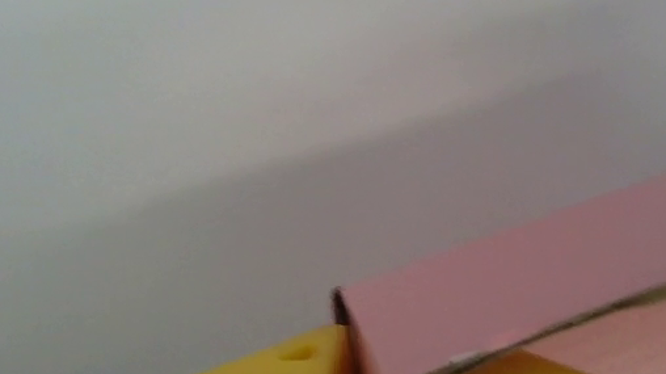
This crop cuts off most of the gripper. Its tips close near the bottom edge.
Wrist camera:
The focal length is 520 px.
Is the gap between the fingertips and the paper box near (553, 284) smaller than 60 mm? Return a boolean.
true

